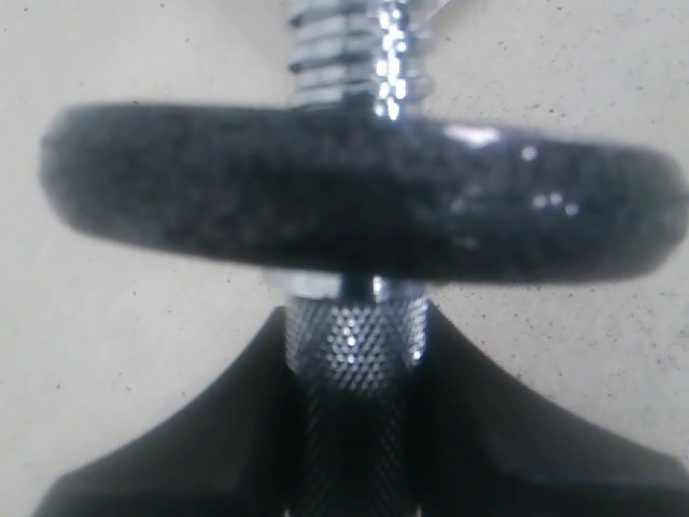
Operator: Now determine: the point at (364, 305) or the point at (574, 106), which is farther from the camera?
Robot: The point at (574, 106)
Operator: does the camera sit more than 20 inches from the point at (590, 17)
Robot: Nope
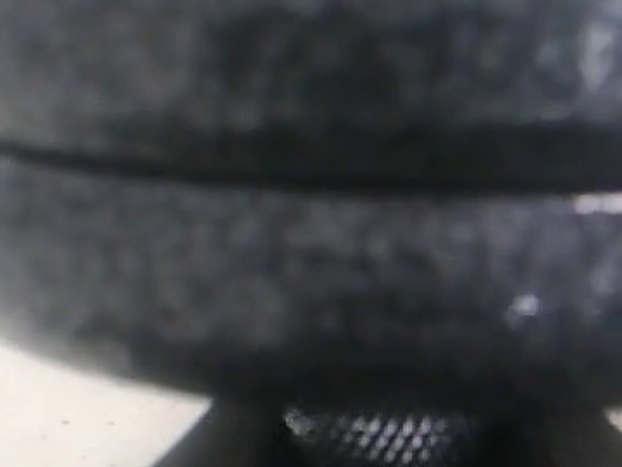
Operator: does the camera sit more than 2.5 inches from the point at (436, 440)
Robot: Yep
